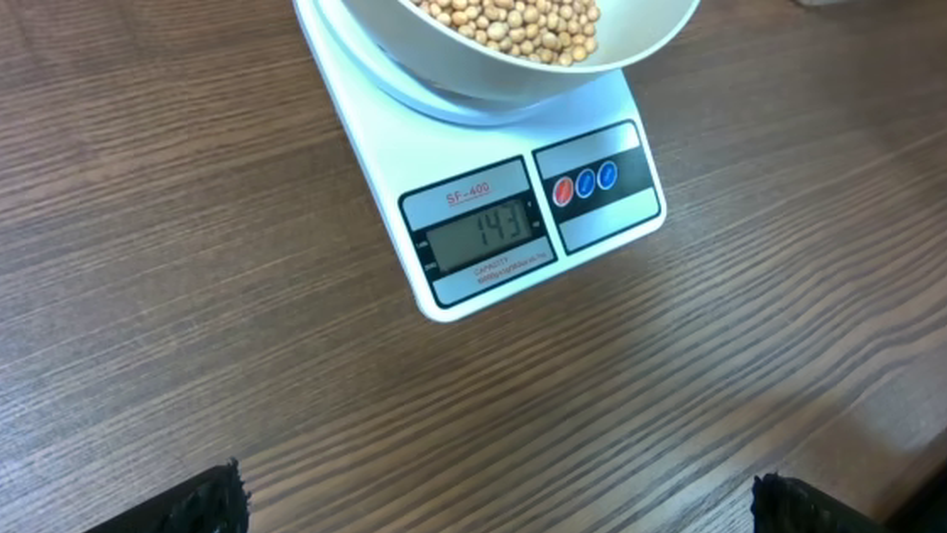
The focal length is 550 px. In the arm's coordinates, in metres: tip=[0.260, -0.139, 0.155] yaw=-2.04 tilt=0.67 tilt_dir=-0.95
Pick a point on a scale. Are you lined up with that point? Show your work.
Scale: pixel (518, 188)
Spot straight below the gripper: (382, 422)
Offset right in the image ≈ 0.058 m
Offset up in the image ≈ 0.112 m
Image right, in the arm's axes = (cos(yaw), sin(yaw)) = (cos(-2.04), sin(-2.04)) = (-0.452, -0.892)
Image up, in the arm's axes = (-sin(yaw), cos(yaw)) = (0.892, -0.452)
Move = offset right × image right + offset up × image up = 0.058 × (-0.452, -0.892) + 0.112 × (0.892, -0.452) = (0.074, -0.102) m
Target = tip + move = (0.260, -0.139) + (0.074, -0.102) = (0.334, -0.241) m
Length of the move = √(0.074² + (-0.102)²) = 0.126 m
Lined up (within 0.02 m)? 0.126 ≥ 0.02, so no
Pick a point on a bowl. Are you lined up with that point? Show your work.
Bowl: pixel (465, 68)
Spot straight below the gripper: (382, 422)
Offset right in the image ≈ 0.012 m
Offset up in the image ≈ 0.129 m
Image right, in the arm's axes = (cos(yaw), sin(yaw)) = (cos(-2.04), sin(-2.04)) = (-0.452, -0.892)
Image up, in the arm's axes = (-sin(yaw), cos(yaw)) = (0.892, -0.452)
Move = offset right × image right + offset up × image up = 0.012 × (-0.452, -0.892) + 0.129 × (0.892, -0.452) = (0.110, -0.069) m
Target = tip + move = (0.260, -0.139) + (0.110, -0.069) = (0.370, -0.208) m
Length of the move = √(0.110² + (-0.069)²) = 0.130 m
Lined up (within 0.02 m)? 0.130 ≥ 0.02, so no
